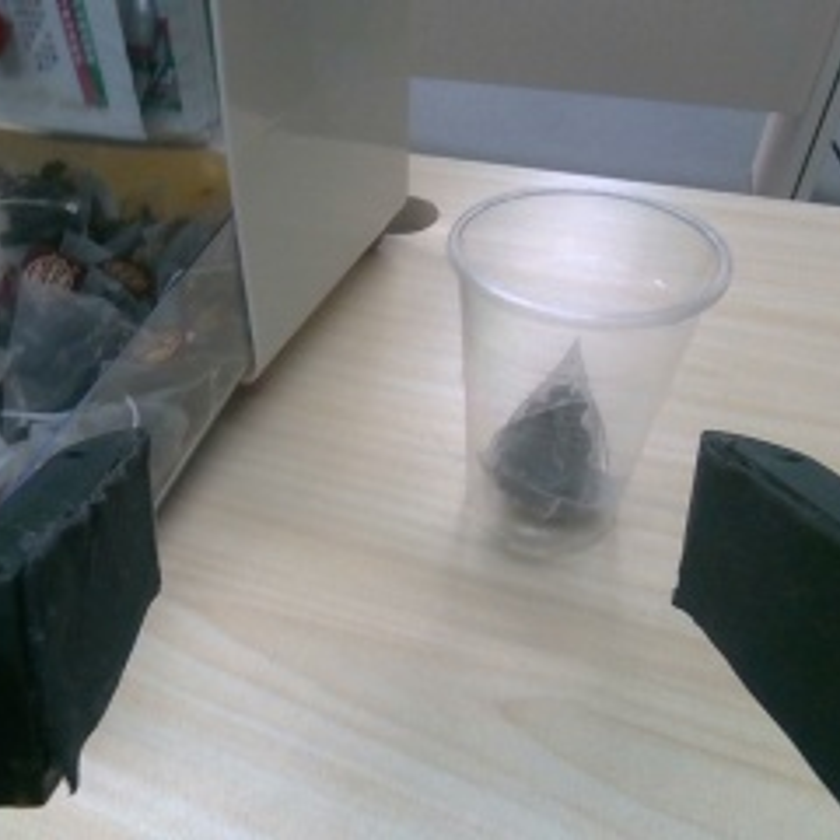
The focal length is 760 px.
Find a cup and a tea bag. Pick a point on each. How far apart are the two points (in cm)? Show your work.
Cup: pixel (593, 271), depth ≈ 22.6 cm
Tea bag: pixel (547, 449), depth ≈ 20.7 cm
Difference in the image plane ≈ 5.5 cm
Depth difference = 22.6 - 20.7 = 1.9 cm
Straight-line distance = √(difference in the image plane² + depth difference²) = √(5.5² + 1.9²) = 5.8 cm
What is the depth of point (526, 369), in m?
0.19
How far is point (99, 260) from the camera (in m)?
0.26
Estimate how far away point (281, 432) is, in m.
0.29
